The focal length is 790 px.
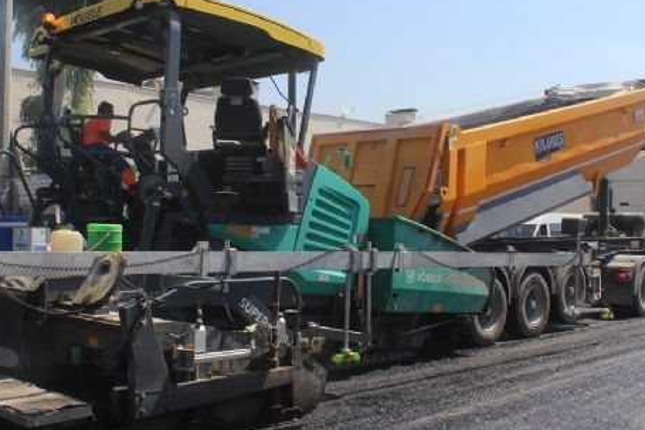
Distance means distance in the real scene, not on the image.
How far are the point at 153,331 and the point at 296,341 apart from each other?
1.28 m

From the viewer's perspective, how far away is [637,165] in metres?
15.3

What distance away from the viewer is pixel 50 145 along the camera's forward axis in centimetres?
640

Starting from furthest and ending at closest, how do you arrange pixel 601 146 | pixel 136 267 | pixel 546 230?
pixel 546 230
pixel 601 146
pixel 136 267

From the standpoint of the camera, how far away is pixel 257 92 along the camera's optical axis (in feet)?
19.1

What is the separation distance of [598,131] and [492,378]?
4873 mm

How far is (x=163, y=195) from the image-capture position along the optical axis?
5825mm

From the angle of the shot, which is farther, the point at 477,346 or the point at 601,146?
the point at 601,146

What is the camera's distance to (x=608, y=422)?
582cm

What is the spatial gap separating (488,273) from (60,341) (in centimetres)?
518

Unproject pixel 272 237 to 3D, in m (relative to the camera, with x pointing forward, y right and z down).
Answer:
(6.10, -0.38, 0.18)

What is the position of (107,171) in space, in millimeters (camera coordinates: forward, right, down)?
(5946, -1630, -333)

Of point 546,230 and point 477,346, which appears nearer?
point 477,346

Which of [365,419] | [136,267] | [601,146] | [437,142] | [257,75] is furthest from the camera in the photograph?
[601,146]

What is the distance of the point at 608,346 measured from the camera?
9.43 metres

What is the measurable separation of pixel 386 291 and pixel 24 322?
3.39m

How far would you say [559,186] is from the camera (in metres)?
10.4

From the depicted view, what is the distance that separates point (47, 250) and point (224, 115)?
5.45ft

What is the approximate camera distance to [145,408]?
178 inches

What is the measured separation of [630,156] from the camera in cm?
1164

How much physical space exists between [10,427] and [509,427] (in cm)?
345

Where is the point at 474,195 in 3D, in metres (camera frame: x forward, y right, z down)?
(8.90, 1.72, -0.22)

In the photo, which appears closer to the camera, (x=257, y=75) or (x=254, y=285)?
(x=254, y=285)
